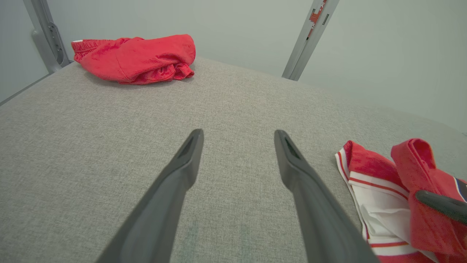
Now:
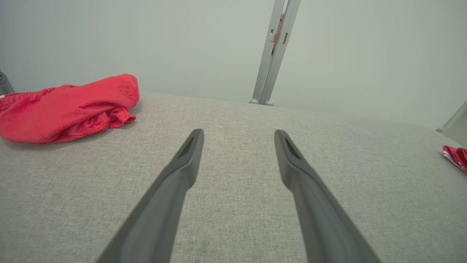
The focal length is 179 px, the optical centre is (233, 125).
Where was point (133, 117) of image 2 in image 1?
[192, 73]
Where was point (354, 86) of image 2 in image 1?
[385, 77]
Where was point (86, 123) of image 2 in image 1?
[159, 71]
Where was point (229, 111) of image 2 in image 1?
[269, 81]
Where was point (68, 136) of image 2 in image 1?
[144, 79]
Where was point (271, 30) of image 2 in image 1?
[313, 10]
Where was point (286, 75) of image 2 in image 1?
[319, 57]
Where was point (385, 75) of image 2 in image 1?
[417, 71]
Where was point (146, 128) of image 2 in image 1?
[202, 83]
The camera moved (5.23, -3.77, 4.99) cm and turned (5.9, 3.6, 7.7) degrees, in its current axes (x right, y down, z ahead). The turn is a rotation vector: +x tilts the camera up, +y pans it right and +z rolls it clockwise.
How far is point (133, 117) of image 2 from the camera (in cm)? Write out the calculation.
Same point in image 1: (192, 73)
Lens distortion: small
Without the rotation = (192, 73) rotated by (-5.9, -3.6, -7.7) degrees = (176, 98)
Parallax in x = 176 - 133 = 43 px
Pixels from centre = 176 - 233 = -57 px
Depth = (focal length * move right - pixels from centre * move ahead) / parallax = (179 * 5.23 - (-57) * 4.99) / 43 = (936.17 - (-284.43)) / 43 = 1220.6 / 43 = 28.4 cm
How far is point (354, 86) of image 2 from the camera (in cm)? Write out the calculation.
Same point in image 1: (385, 77)
Lens distortion: small
Without the rotation = (385, 77) rotated by (-5.9, -3.6, -7.7) degrees = (357, 80)
Parallax in y = 80 - 86 = -6 px, too small to triangulate
Depth by eye ~ 72.3 cm
